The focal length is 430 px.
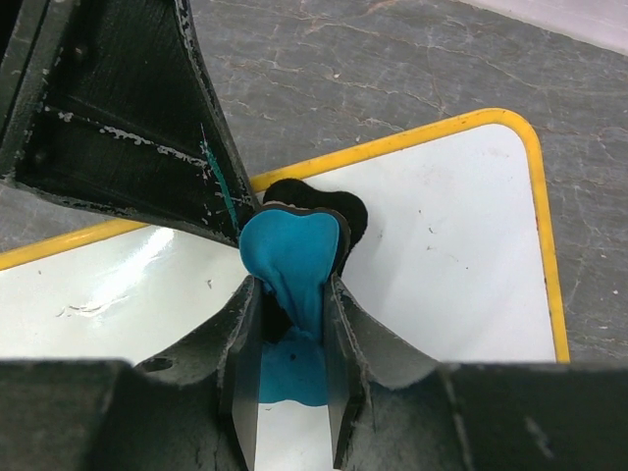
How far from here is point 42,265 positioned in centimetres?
16.3

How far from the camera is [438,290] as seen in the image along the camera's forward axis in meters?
0.170

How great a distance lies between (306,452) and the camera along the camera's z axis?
18.9 cm

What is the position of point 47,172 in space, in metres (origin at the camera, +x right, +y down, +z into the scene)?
(-0.073, -0.017, 0.113)

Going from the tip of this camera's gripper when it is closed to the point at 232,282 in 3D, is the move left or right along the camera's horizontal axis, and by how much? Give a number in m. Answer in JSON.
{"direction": "left", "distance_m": 0.025}

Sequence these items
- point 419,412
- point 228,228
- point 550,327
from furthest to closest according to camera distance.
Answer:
point 550,327
point 228,228
point 419,412

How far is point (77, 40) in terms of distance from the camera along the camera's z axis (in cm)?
10.3

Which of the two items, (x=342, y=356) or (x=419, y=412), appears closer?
(x=419, y=412)

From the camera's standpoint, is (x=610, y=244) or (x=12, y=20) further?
(x=610, y=244)

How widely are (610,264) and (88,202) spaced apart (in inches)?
12.68

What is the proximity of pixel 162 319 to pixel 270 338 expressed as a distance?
0.182 feet

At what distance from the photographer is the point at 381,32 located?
16.76 inches

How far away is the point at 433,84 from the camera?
38.7 centimetres

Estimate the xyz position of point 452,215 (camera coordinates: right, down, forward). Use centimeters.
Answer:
(5.2, -0.8, 16.2)

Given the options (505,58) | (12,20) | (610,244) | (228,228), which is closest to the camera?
(12,20)

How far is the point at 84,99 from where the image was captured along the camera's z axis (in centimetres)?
11.0

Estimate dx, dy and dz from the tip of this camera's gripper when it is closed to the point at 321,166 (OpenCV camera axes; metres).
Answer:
(0.010, -0.043, 0.006)

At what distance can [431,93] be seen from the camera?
0.382 meters

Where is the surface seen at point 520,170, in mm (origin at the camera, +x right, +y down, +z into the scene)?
(76, -24, 159)

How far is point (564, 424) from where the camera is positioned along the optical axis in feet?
0.105

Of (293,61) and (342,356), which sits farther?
(293,61)

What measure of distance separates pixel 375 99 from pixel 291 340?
29.9 centimetres

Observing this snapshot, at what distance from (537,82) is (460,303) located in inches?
11.56

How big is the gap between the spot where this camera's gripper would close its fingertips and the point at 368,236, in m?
0.035

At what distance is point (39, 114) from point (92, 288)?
0.272 ft

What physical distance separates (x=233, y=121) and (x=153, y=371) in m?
0.349

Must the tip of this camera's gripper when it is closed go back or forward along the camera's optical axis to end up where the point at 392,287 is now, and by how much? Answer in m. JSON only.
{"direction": "forward", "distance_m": 0.019}
